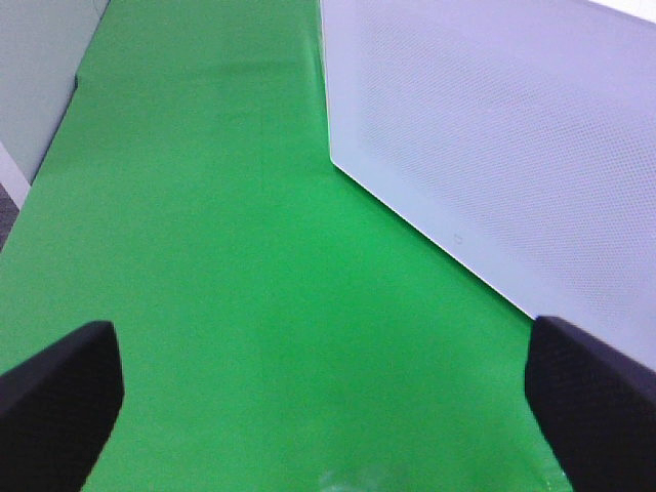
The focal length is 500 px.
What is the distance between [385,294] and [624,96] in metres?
0.246

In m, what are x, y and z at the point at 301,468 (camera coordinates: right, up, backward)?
(-0.016, -0.166, -0.346)

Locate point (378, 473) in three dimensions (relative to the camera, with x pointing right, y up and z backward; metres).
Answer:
(0.035, -0.166, -0.340)

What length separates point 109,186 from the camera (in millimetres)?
588

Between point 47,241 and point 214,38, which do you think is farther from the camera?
point 214,38

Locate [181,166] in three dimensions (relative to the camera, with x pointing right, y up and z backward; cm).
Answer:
(-17.2, 6.8, -60.5)

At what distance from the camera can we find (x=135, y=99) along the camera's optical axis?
727 millimetres

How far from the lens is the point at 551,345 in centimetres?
11.0

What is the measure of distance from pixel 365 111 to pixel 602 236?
239 mm

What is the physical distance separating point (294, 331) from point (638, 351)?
247 mm

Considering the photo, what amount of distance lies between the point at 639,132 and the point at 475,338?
0.672 feet

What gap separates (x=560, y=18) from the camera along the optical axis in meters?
0.270

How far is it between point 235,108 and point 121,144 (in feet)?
0.506

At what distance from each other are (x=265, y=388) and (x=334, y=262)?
136 mm

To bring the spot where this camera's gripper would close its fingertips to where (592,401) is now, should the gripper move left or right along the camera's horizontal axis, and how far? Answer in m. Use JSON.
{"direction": "right", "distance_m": 0.051}

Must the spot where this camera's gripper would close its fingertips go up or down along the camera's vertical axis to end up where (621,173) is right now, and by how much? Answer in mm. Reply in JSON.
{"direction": "up", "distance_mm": 59}

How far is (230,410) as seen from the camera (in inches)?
14.93

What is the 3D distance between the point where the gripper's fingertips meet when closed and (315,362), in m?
0.293

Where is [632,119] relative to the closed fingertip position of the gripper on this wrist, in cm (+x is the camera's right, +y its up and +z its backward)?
(15.8, 8.5, -14.1)

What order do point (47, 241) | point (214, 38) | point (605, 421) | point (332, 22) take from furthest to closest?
point (214, 38), point (47, 241), point (332, 22), point (605, 421)

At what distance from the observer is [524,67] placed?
303 millimetres

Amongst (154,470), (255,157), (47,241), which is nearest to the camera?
(154,470)

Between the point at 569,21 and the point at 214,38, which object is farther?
the point at 214,38

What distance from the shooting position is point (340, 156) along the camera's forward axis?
1.826 ft

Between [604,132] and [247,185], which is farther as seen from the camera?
[247,185]

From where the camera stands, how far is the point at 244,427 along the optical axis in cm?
36.9

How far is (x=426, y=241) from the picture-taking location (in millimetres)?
488
